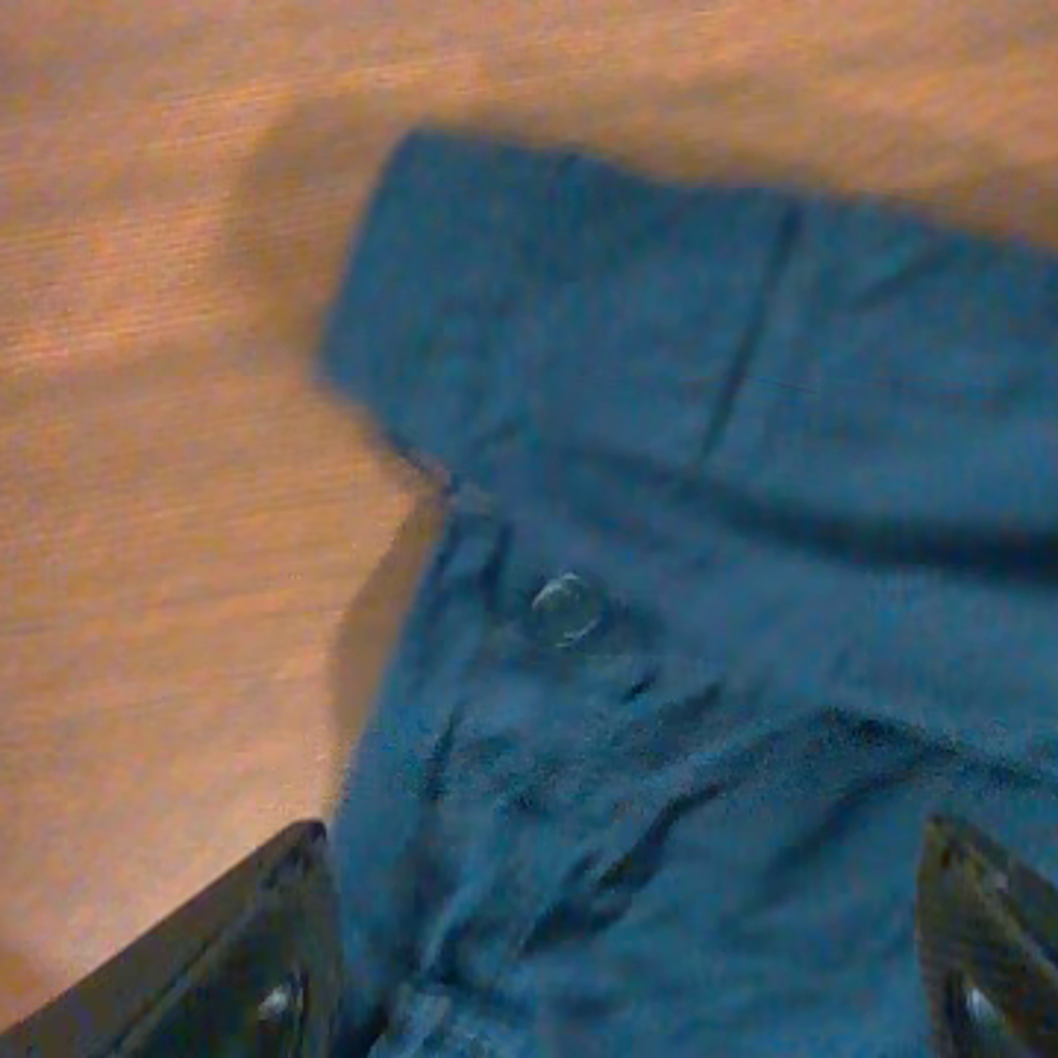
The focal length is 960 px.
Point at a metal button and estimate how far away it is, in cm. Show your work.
Location: (568, 603)
Edges: (539, 639), (593, 585)
Apparent size = √((593 - 539)² + (639 - 585)²) = 76 px
True size ≈ 2.2 cm
Depth = focal length × true size / apparent size = 960 × 2.2 / 76 = 27.8 cm
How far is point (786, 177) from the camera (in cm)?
27.5
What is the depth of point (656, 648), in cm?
26.0
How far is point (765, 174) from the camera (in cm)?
27.5
